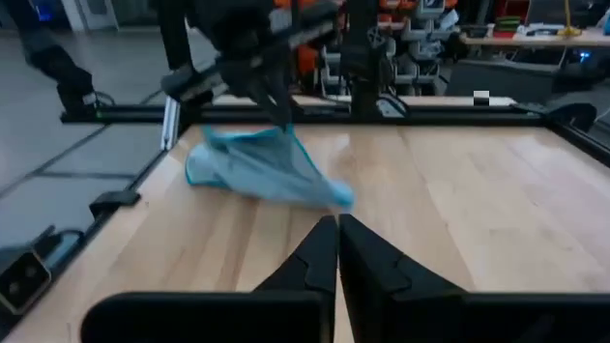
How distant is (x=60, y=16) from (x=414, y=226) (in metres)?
6.37

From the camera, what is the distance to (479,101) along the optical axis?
71.5 cm

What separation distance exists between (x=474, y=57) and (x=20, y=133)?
11.120 feet

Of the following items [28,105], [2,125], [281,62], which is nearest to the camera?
[281,62]

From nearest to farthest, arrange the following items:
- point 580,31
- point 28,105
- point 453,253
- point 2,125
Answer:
1. point 453,253
2. point 580,31
3. point 2,125
4. point 28,105

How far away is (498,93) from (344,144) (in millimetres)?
1692

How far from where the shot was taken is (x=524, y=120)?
62.3 cm

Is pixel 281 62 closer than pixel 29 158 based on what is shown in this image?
Yes

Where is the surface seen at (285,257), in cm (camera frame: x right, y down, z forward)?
(-2.1, 9.3, 33.9)

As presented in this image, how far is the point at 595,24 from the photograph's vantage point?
223.1 centimetres

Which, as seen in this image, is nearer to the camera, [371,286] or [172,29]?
[371,286]

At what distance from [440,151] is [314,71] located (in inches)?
75.91

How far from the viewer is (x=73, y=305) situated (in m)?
0.29

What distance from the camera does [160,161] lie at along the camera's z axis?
20.46 inches

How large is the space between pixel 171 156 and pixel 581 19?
9.724 ft

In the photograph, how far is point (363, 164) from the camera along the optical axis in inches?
19.98

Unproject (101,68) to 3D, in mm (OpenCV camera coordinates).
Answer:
(-2585, -1316, 3963)

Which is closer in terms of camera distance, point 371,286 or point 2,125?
point 371,286

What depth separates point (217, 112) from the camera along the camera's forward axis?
669 millimetres

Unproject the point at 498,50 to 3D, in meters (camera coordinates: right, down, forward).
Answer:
(1.239, -0.775, 1.998)

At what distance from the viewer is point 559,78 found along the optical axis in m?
2.41

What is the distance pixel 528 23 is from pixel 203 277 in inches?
113.79

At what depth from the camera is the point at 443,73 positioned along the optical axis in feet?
7.08
